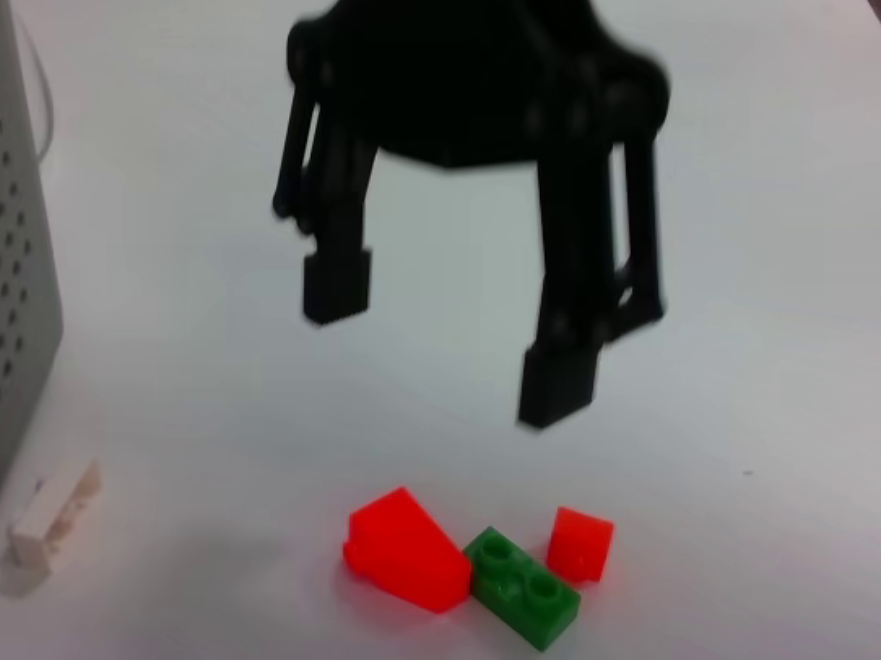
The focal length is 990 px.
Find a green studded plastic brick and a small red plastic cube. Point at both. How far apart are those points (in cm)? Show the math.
Green studded plastic brick: at (525, 586), depth ≈ 26.2 cm
Small red plastic cube: at (581, 543), depth ≈ 27.3 cm
Difference in the image plane ≈ 1.9 cm
Depth difference = 27.3 − 26.2 = 1.1 cm
Total distance = √(difference in the image plane² + depth difference²) = √(1.9² + 1.1²) = 2.2 cm
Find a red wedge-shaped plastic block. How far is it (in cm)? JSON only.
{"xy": [407, 550], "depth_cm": 26.7}
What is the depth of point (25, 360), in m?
0.30
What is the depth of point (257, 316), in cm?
36.5
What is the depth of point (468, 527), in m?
0.29
